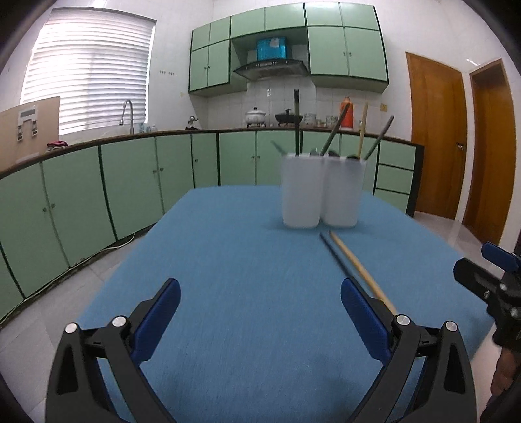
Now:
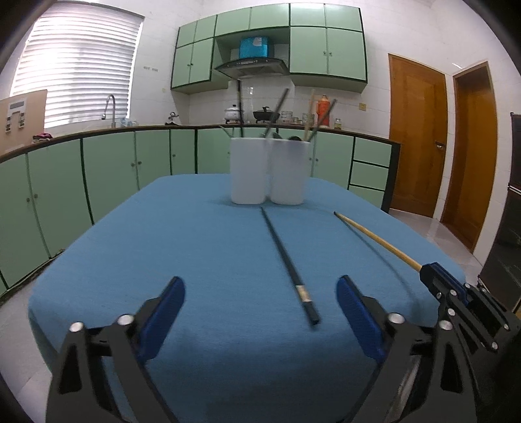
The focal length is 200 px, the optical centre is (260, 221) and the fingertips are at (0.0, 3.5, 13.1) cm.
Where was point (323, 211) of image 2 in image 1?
[382, 235]
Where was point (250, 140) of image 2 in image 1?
[306, 159]
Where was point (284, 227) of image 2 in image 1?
[351, 259]
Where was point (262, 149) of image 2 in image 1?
[319, 169]
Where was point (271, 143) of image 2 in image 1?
[328, 163]
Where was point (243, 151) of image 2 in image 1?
[299, 172]
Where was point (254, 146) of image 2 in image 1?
[311, 167]
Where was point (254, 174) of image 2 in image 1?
[311, 196]
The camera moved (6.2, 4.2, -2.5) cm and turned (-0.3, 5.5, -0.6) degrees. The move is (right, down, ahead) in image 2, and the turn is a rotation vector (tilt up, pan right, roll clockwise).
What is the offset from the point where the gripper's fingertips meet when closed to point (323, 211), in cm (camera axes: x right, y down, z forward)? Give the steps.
In image 1: (382, 235)
Lens distortion: too large to triangulate
Depth by eye ≈ 36.1 cm
Right of the camera ≈ 11.8 cm
Down from the camera ≈ -2.0 cm
Offset = (right, down, depth) - fingertips = (11.8, -2.0, 36.1) - (0.0, 3.5, 13.1) = (11.8, -5.5, 23.0) cm
Would closing now pinch that exact spot? no
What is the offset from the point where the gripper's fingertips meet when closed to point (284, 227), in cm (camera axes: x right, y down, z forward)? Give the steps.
In image 1: (351, 259)
Lens distortion: too large to triangulate
Depth by eye ≈ 28.4 cm
Right of the camera = (x - centre x) * depth / focal length = (284 - 260) * 28.4 / 200 = 3.4 cm
Down from the camera = (y - centre y) * depth / focal length = (227 - 221) * 28.4 / 200 = 0.9 cm
Offset = (right, down, depth) - fingertips = (3.4, 0.9, 28.4) - (0.0, 3.5, 13.1) = (3.4, -2.6, 15.3) cm
Would closing now pinch that exact spot? no
